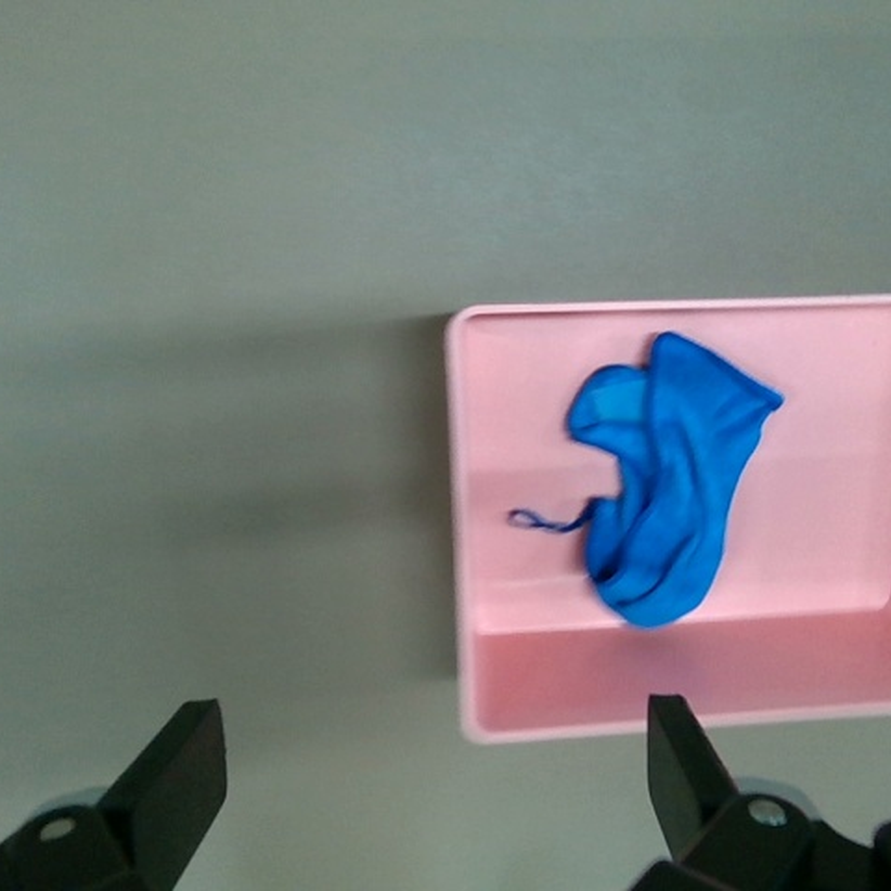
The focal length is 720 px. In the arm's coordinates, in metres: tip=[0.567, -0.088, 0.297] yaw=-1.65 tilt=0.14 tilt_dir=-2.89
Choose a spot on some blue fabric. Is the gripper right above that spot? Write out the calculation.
Blue fabric: pixel (678, 418)
Spot straight below the gripper: (438, 424)
Error right in the image ≈ 0.146 m
Error up in the image ≈ 0.007 m
Image right, in the arm's axes = (cos(yaw), sin(yaw)) = (cos(-1.65), sin(-1.65)) = (-0.079, -0.997)
Image up, in the arm's axes = (-sin(yaw), cos(yaw)) = (0.997, -0.079)
Move = error right × image right + error up × image up = 0.146 × (-0.079, -0.997) + 0.007 × (0.997, -0.079) = (-0.005, -0.146) m
Goal = tip + move = (0.567, -0.088) + (-0.005, -0.146) = (0.562, -0.234) m
Distance to move = √((-0.005)² + (-0.146)²) = 0.146 m
Lined up (within 0.02 m)? 0.146 ≥ 0.02, so no
